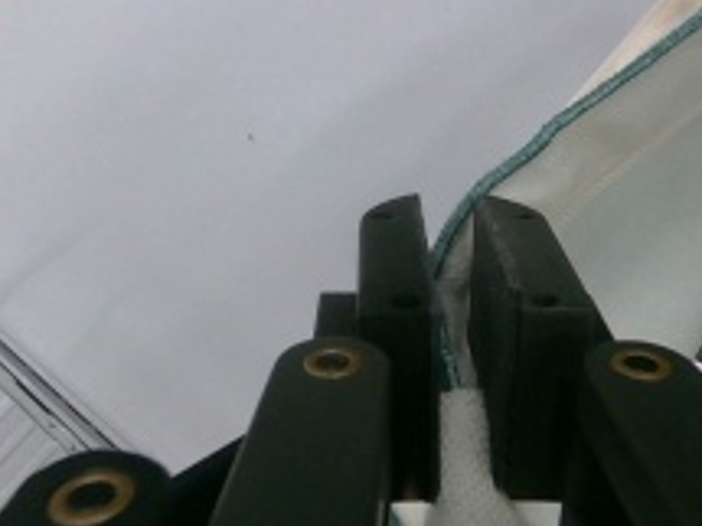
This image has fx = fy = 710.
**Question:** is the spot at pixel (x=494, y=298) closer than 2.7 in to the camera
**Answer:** No

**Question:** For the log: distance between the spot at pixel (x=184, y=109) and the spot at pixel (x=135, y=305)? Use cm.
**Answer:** Approximately 7.6 cm

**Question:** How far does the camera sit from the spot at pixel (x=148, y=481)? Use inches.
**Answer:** Approximately 2.5 in

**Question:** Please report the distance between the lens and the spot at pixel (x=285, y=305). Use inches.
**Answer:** Approximately 9.2 in

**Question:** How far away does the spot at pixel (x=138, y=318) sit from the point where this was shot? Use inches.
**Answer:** Approximately 9.2 in

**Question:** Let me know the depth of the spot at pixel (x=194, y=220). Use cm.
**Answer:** Approximately 24.7 cm

